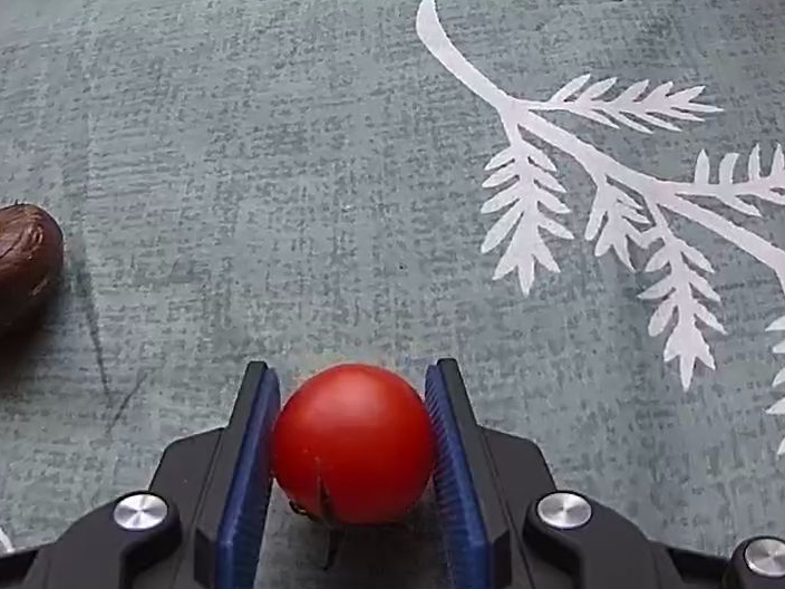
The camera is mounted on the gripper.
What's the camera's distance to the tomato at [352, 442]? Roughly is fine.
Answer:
10 centimeters
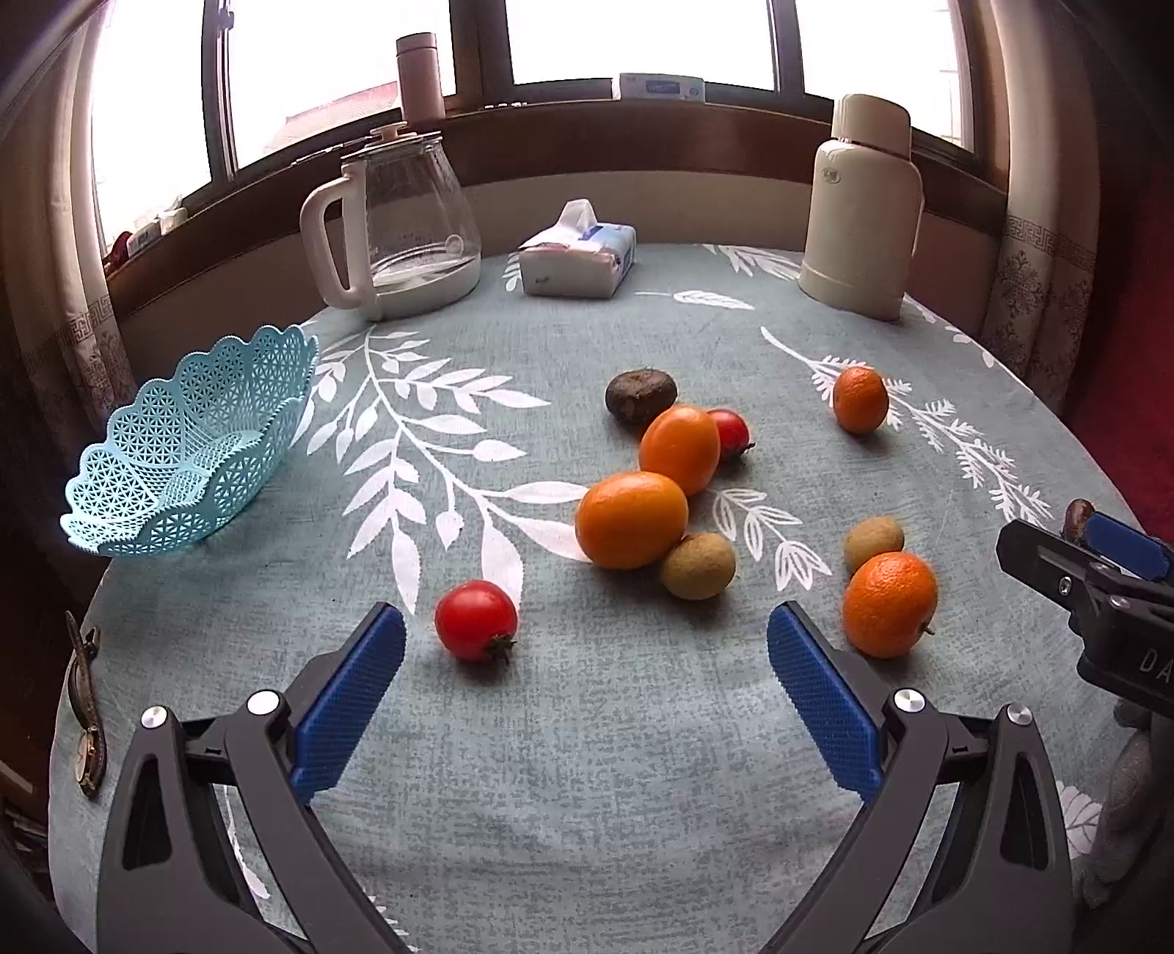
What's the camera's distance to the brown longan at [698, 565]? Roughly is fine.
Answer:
16 centimeters
